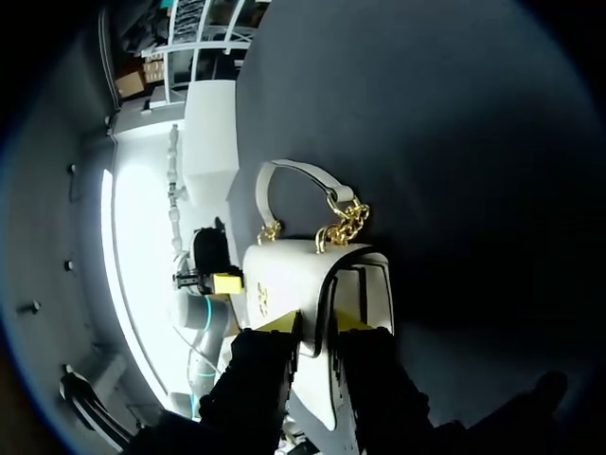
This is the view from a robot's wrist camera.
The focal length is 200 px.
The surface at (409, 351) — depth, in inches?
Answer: 4.3 inches
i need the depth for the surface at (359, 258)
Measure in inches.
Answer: 4.4 inches
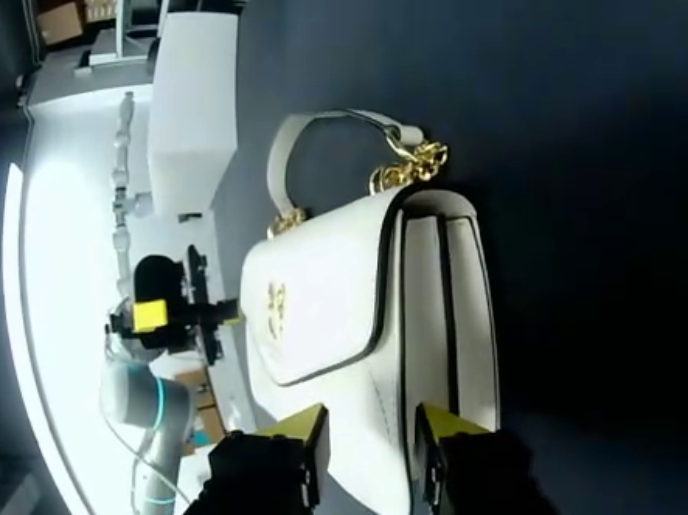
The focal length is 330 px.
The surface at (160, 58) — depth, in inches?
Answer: 16.3 inches
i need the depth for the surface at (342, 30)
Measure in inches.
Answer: 8.0 inches
